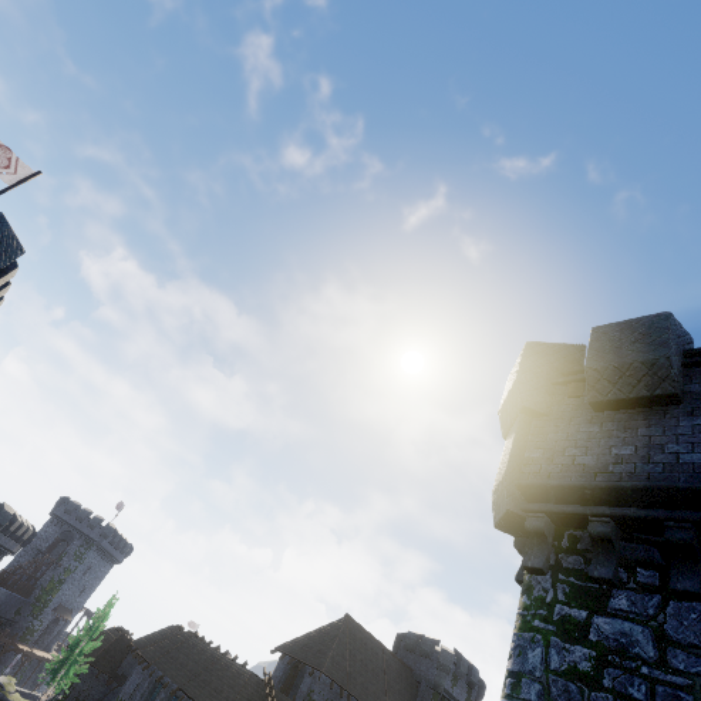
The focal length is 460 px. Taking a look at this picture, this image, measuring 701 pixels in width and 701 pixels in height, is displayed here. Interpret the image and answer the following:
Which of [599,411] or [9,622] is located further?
[9,622]

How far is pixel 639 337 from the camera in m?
8.41

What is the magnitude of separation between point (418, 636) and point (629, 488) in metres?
55.1

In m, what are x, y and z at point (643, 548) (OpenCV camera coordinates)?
(4.21, 2.80, 6.98)

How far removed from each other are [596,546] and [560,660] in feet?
5.34

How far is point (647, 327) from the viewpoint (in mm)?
8446

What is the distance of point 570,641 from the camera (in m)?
6.74

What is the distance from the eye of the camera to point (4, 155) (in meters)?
19.9

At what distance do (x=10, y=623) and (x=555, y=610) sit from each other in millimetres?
84164

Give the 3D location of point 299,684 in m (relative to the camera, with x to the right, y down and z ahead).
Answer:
(-4.47, 28.24, 41.24)

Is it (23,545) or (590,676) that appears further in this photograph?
(23,545)

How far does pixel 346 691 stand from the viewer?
41871 mm

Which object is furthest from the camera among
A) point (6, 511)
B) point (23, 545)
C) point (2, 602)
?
point (2, 602)

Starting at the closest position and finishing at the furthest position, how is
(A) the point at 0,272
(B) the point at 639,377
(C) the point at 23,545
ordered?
1. (B) the point at 639,377
2. (A) the point at 0,272
3. (C) the point at 23,545

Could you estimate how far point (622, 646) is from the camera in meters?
6.35

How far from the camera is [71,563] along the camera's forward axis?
71.2m

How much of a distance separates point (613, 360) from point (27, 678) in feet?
290

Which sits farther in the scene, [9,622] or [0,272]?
[9,622]

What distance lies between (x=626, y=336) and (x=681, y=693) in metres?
5.28

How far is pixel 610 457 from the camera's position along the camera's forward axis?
7.73m

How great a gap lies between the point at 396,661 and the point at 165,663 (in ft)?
76.7

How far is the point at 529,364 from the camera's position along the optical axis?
9905 mm

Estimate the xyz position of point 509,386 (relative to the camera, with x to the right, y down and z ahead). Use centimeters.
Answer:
(348, 71, 1023)
